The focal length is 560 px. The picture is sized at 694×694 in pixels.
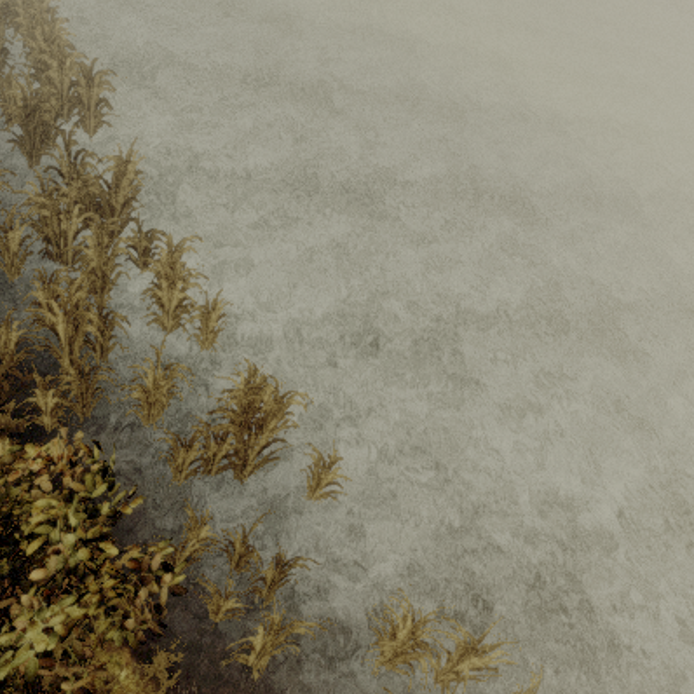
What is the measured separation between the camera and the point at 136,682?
724 centimetres

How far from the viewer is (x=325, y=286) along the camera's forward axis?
12.1 metres

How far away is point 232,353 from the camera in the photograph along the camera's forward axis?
34.5 ft

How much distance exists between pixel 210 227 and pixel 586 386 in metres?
9.02

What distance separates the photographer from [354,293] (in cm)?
1216

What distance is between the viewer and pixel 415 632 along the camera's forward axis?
6.90m

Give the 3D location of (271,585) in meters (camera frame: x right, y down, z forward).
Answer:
(-0.90, 3.02, 7.82)

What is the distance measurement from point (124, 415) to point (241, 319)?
8.94 ft

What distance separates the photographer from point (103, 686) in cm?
717

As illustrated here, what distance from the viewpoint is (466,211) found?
15.2m

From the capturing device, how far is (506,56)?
2492 cm

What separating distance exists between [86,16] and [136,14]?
152 centimetres

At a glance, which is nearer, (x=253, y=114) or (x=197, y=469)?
(x=197, y=469)

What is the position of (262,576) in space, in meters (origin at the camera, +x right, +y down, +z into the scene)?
(-1.08, 3.08, 8.29)

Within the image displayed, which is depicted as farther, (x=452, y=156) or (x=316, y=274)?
(x=452, y=156)

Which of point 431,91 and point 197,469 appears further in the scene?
point 431,91

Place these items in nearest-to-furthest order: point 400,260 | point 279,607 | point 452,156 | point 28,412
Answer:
point 279,607
point 28,412
point 400,260
point 452,156

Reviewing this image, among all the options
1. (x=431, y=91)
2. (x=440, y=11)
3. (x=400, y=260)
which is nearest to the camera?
(x=400, y=260)

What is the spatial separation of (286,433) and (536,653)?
5059 millimetres

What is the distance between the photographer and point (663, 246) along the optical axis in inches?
666

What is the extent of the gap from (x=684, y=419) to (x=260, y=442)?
9.84 meters

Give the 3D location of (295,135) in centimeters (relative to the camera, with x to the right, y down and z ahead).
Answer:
(-138, -597, 1543)

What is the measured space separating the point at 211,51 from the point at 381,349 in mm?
11906
